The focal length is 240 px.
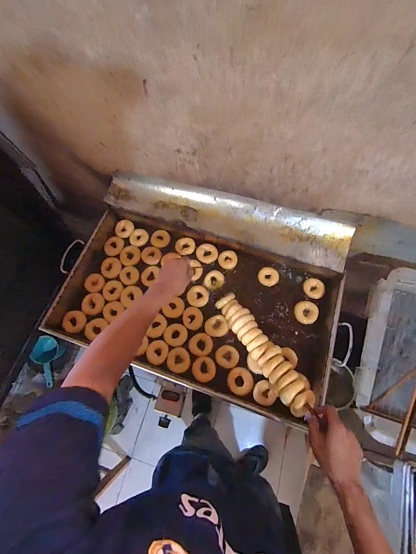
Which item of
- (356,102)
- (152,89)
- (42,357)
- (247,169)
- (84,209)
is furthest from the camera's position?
(42,357)

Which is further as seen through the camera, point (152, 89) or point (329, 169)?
point (329, 169)

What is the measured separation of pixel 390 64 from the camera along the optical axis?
38.6 centimetres

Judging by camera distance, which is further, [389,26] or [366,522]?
[366,522]

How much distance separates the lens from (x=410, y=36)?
1.157 ft

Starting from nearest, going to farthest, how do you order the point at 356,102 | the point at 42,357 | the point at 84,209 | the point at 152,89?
the point at 356,102 < the point at 152,89 < the point at 84,209 < the point at 42,357

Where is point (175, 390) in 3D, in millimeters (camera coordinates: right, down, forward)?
(-115, 405, 857)

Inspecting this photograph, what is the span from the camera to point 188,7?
38.9 centimetres

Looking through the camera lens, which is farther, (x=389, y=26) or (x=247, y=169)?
(x=247, y=169)

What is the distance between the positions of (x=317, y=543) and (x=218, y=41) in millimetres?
1803

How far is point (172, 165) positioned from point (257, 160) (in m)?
0.257

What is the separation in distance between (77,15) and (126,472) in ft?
5.893

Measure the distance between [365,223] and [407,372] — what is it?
0.482 metres

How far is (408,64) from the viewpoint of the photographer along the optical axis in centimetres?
38.0

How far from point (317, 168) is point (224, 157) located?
237mm

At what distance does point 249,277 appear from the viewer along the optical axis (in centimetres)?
84.7

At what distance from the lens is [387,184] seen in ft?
1.926

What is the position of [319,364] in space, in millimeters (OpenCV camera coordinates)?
(337, 265, 729)

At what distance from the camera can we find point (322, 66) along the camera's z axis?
0.413 m

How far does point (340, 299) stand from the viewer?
737 mm

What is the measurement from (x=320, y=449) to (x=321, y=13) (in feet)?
2.465

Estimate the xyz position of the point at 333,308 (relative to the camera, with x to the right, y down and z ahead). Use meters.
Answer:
(0.385, 0.096, 0.738)

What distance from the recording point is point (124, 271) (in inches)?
33.73
